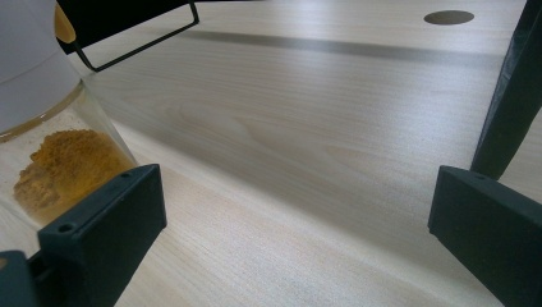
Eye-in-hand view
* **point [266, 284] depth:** 14 centimeters
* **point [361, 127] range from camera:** 22 centimeters
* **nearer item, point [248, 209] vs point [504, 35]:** point [248, 209]
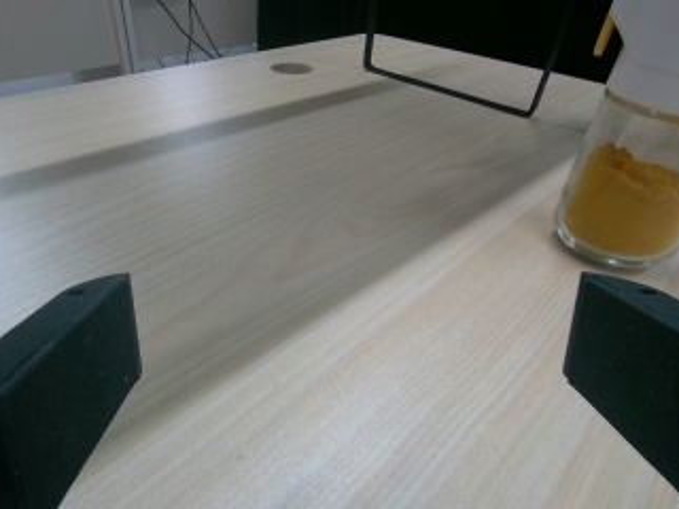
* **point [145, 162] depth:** 37 centimeters
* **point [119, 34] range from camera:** 168 centimeters
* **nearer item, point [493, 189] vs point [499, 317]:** point [499, 317]
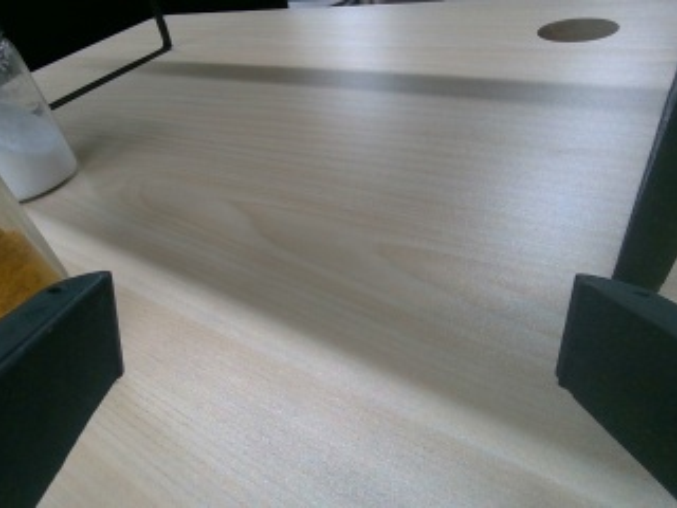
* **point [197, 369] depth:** 17 centimeters
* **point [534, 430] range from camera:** 14 centimeters
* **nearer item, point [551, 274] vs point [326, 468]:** point [326, 468]
